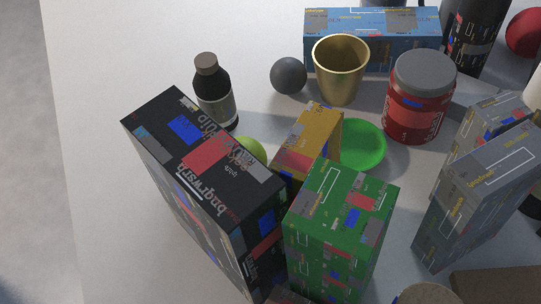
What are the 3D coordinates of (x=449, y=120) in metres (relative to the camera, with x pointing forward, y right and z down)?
(0.633, 0.256, -0.045)

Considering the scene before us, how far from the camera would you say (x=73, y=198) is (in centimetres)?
60.8

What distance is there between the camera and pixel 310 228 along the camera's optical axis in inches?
13.25

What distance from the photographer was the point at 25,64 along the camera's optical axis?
205.3cm

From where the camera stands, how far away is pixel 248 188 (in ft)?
1.163

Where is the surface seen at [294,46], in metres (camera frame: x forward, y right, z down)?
(0.745, 0.040, -0.177)

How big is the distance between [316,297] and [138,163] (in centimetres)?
32.5

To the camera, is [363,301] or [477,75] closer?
[363,301]

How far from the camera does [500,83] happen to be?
26.15 inches

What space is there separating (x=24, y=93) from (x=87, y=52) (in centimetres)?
139.4

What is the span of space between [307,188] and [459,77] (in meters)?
0.390

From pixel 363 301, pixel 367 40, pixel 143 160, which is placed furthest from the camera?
pixel 367 40

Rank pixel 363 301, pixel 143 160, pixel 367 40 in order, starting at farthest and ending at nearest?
1. pixel 367 40
2. pixel 363 301
3. pixel 143 160

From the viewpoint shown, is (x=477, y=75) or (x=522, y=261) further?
(x=477, y=75)

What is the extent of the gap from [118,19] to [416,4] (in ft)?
1.777

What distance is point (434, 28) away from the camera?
25.06 inches

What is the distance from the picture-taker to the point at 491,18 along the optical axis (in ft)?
1.843

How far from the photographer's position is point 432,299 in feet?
1.272

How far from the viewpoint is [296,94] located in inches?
26.90

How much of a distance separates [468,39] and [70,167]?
1.914 feet

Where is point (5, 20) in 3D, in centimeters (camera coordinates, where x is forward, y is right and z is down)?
(225.6, -134.7, -66.7)

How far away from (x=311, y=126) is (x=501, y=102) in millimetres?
178
